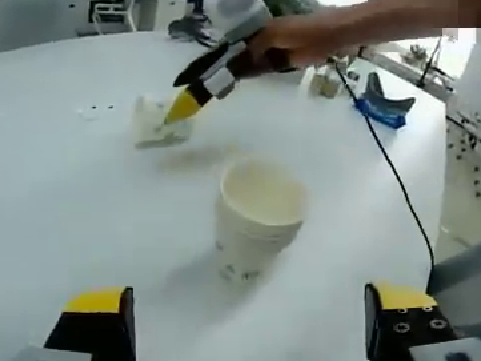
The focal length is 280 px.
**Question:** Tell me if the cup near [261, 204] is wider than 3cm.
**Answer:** yes

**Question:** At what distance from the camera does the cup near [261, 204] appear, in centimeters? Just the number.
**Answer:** 24.3

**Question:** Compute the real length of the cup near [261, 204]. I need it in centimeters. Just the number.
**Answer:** 11.2

